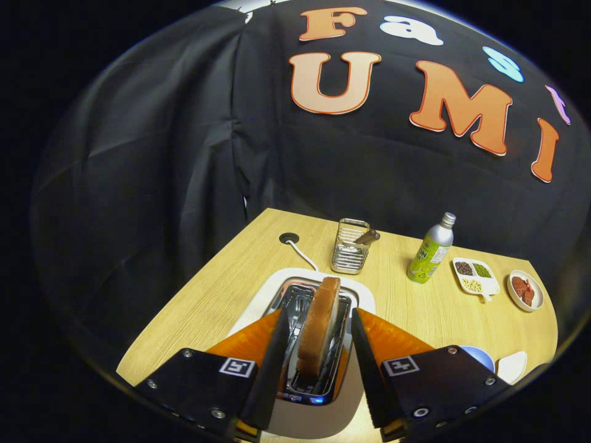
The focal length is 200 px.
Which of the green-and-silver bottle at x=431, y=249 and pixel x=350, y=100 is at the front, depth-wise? the green-and-silver bottle at x=431, y=249
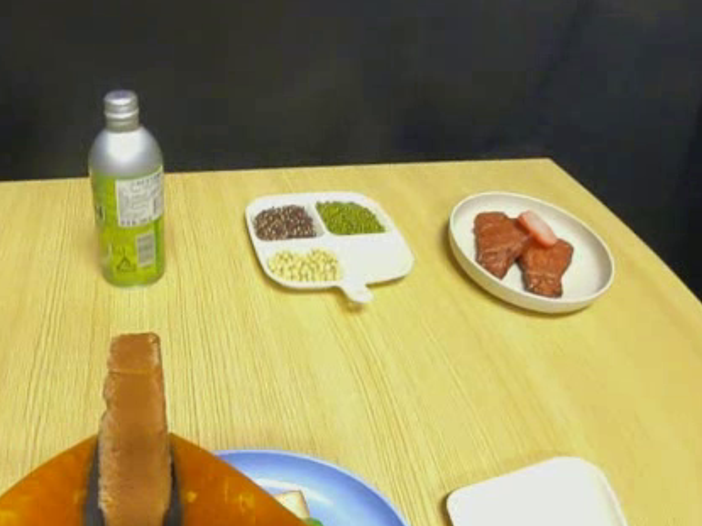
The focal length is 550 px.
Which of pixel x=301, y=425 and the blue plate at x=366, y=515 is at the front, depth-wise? the blue plate at x=366, y=515
